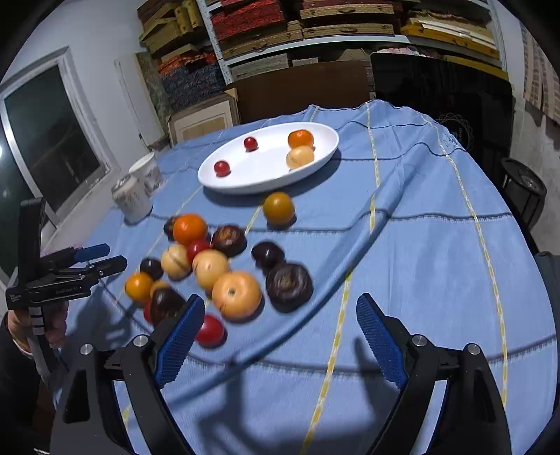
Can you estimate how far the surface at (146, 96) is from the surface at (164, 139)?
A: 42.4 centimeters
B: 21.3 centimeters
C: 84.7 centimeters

A

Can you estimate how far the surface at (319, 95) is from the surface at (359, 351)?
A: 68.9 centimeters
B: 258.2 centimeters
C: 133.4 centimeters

C

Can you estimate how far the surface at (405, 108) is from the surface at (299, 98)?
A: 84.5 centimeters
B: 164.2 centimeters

A

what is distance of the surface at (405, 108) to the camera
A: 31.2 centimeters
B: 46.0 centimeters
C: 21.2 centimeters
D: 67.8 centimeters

B

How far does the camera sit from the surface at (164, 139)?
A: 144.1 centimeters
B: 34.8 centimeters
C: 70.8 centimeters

A

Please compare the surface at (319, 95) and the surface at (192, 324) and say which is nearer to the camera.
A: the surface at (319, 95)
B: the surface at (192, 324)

B

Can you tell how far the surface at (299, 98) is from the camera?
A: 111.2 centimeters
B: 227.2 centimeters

A

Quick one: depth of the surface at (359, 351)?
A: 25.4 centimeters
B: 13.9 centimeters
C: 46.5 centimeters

B

